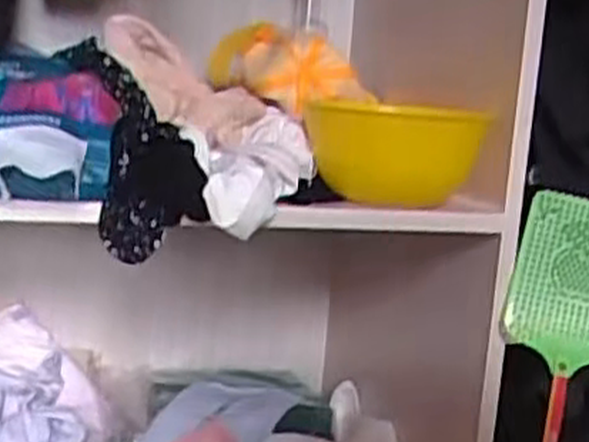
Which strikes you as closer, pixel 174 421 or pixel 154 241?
pixel 154 241

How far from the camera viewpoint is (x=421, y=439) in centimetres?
116.3

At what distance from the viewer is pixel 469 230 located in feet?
3.154

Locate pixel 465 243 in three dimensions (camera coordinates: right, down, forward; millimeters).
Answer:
(192, 25, 980)

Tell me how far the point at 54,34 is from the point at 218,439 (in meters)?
0.686

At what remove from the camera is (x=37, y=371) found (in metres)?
1.239

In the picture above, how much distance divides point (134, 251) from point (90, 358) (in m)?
0.701

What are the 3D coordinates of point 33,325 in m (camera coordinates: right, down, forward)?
(-0.400, 0.161, 1.347)

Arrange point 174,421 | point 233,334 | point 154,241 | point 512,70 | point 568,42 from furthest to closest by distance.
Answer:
point 233,334 → point 174,421 → point 512,70 → point 568,42 → point 154,241

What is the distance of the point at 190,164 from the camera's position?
846mm

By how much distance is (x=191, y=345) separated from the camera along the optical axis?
1.427m

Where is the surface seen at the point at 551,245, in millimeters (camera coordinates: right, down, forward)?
(267, 26, 911)

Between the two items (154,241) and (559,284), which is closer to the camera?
(154,241)

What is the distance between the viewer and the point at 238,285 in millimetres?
1322

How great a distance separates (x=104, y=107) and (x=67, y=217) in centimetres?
10.6

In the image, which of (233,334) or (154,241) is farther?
(233,334)

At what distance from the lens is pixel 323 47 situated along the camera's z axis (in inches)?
44.25

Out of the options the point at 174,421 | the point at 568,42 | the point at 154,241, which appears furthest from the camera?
the point at 174,421

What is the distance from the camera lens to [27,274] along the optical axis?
4.045 ft

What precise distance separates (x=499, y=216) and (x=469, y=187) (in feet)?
0.217

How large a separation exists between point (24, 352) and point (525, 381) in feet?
2.519

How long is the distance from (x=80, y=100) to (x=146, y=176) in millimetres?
89

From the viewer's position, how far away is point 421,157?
3.047 feet
